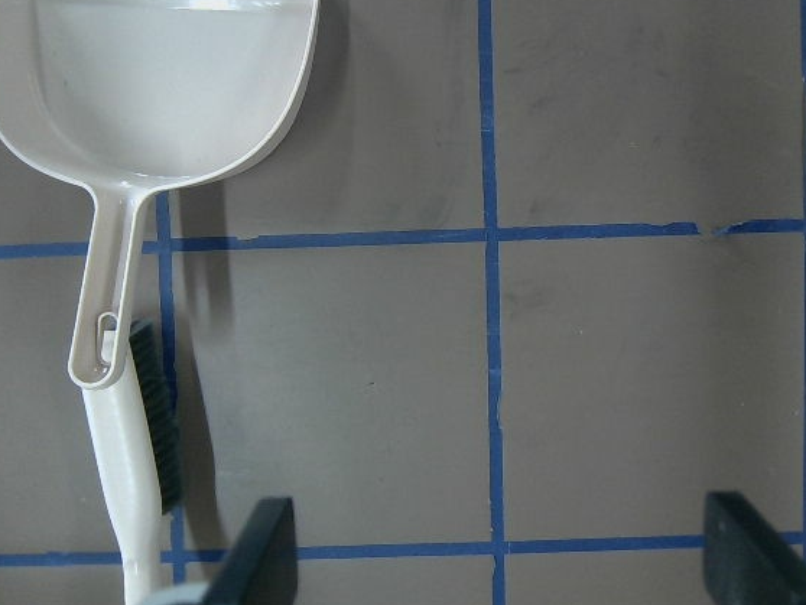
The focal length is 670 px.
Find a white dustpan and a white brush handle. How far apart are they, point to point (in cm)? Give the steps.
White dustpan: pixel (136, 83), depth ≈ 49.2 cm
White brush handle: pixel (114, 407), depth ≈ 45.1 cm
Offset in the image plane ≈ 23.1 cm
Depth offset = 49.2 − 45.1 = 4.1 cm
Total distance = √(offset in the image plane² + depth offset²) = √(23.1² + 4.1²) = 23.5 cm
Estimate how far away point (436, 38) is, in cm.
48.9
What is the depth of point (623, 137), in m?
0.492
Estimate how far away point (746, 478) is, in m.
0.504
